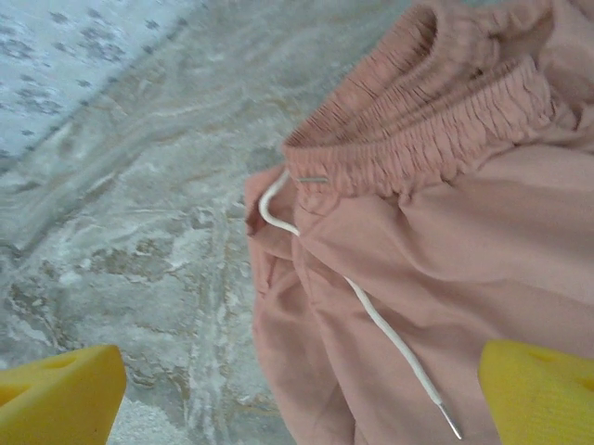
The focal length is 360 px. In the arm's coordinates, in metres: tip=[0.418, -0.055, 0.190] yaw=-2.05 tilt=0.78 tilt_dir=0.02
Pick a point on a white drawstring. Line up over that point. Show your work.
White drawstring: at (394, 339)
Spot straight below the gripper: (403, 327)
Offset right in the picture ≈ -0.003 m
Offset up in the picture ≈ -0.006 m
Picture right, in the arm's axes = (cos(yaw), sin(yaw)) = (cos(-2.05), sin(-2.05)) = (-0.461, -0.887)
Picture up, in the arm's axes = (-sin(yaw), cos(yaw)) = (0.887, -0.461)
Move = offset right * picture right + offset up * picture up = -0.003 * (-0.461, -0.887) + (-0.006) * (0.887, -0.461) = (-0.004, 0.005) m
New position = tip + move = (0.418, -0.055) + (-0.004, 0.005) = (0.414, -0.050) m
Distance to move = sqrt((-0.004)^2 + 0.005^2) = 0.006 m
Lined up to begin with (within 0.02 m)? 0.006 < 0.02, so yes
